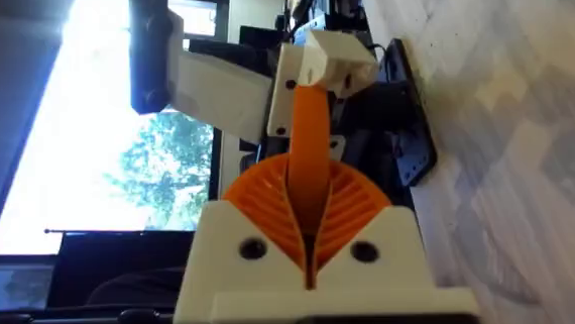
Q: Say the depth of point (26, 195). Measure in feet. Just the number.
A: 5.5
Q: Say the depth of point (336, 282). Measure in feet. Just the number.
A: 0.4
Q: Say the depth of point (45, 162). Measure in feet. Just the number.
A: 5.7
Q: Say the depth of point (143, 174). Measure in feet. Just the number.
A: 6.1
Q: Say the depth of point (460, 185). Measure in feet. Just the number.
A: 1.2
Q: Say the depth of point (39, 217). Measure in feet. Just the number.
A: 5.5
